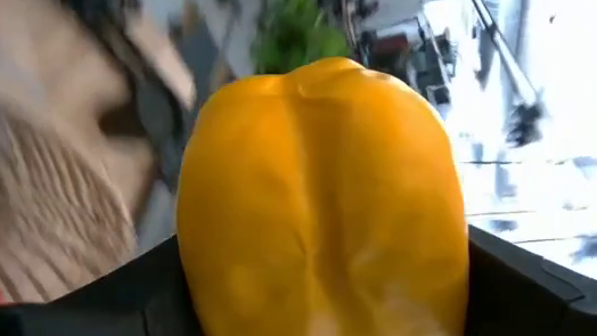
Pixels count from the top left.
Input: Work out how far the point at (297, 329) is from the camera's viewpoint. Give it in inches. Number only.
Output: 3
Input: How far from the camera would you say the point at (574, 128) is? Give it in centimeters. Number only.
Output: 325
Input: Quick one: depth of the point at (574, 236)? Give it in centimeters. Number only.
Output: 315
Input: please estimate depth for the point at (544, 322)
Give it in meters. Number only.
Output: 0.06
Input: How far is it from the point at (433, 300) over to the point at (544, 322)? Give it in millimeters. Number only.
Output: 19
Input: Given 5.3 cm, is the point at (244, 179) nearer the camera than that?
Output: no
